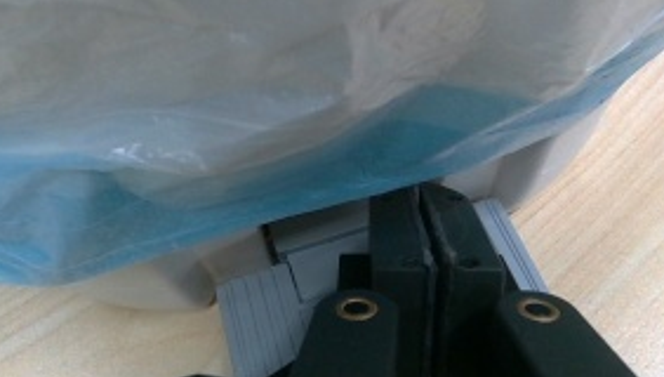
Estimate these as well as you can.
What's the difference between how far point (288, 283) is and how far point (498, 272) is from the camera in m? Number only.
0.036
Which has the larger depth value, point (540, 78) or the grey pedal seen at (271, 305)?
grey pedal seen at (271, 305)
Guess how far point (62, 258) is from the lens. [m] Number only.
0.068
